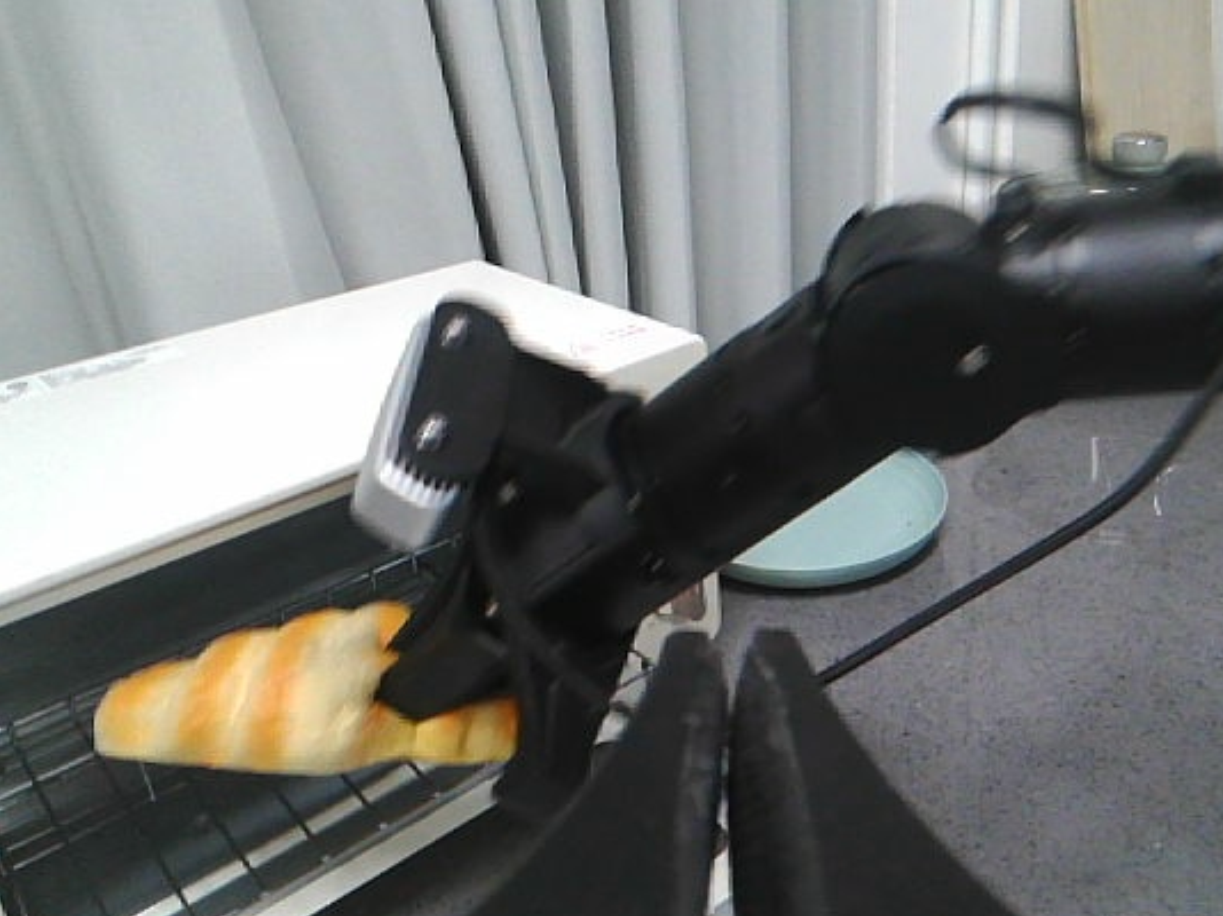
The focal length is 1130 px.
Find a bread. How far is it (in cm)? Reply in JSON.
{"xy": [273, 699], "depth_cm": 37.4}
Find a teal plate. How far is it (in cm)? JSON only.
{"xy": [882, 516], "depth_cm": 76.7}
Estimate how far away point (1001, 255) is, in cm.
27.2
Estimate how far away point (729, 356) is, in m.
0.314
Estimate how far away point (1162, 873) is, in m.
0.490
